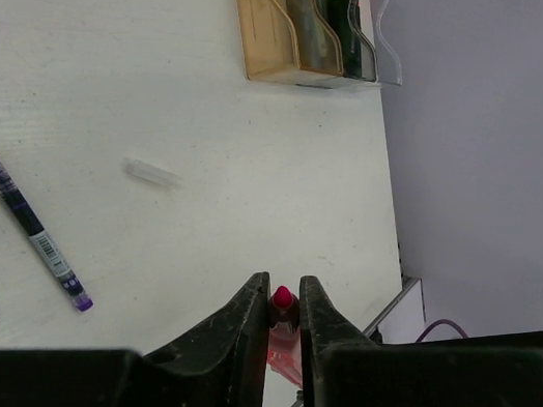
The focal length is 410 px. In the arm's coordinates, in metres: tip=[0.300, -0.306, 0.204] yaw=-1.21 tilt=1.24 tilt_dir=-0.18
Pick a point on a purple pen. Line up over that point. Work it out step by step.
Purple pen: pixel (44, 244)
Going straight down, the gripper lands at: (52, 274)
Offset right in the picture ≈ -0.007 m
Offset up in the picture ≈ 0.018 m
Picture right, in the arm's axes = (cos(yaw), sin(yaw)) = (cos(-1.21), sin(-1.21)) = (0.353, -0.936)
Picture up, in the arm's axes = (-sin(yaw), cos(yaw)) = (0.936, 0.353)
Move = offset right * picture right + offset up * picture up = -0.007 * (0.353, -0.936) + 0.018 * (0.936, 0.353) = (0.014, 0.013) m
Target = tip + move = (0.300, -0.306) + (0.014, 0.013) = (0.314, -0.293) m
Distance to move = sqrt(0.014^2 + 0.013^2) = 0.019 m
Lined up already (within 0.02 m)? 0.019 < 0.02, so yes
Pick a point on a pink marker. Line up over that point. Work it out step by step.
Pink marker: pixel (283, 358)
Going straight down, the gripper lands at: (52, 274)
Offset right in the picture ≈ 0.005 m
Offset up in the picture ≈ -0.030 m
Picture right, in the arm's axes = (cos(yaw), sin(yaw)) = (cos(-1.21), sin(-1.21)) = (0.353, -0.936)
Picture up, in the arm's axes = (-sin(yaw), cos(yaw)) = (0.936, 0.353)
Move = offset right * picture right + offset up * picture up = 0.005 * (0.353, -0.936) + (-0.030) * (0.936, 0.353) = (-0.026, -0.015) m
Target = tip + move = (0.300, -0.306) + (-0.026, -0.015) = (0.274, -0.321) m
Distance to move = sqrt((-0.026)^2 + (-0.015)^2) = 0.030 m
Lined up already (within 0.02 m)? 0.030 >= 0.02, so no
